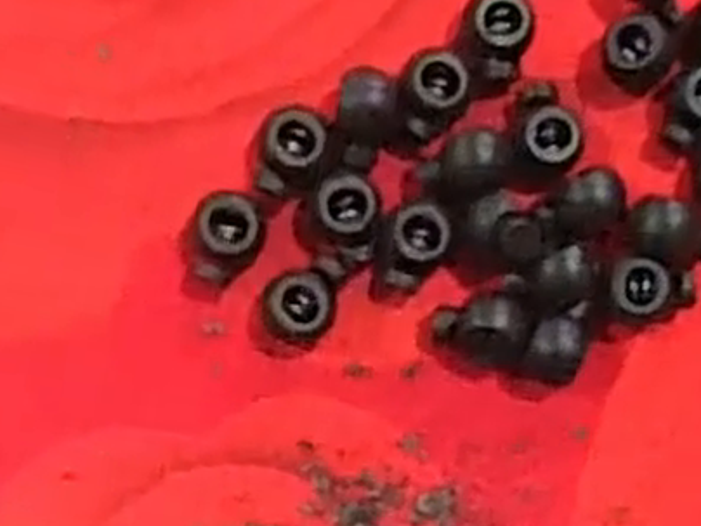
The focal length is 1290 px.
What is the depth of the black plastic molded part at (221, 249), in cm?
26.5
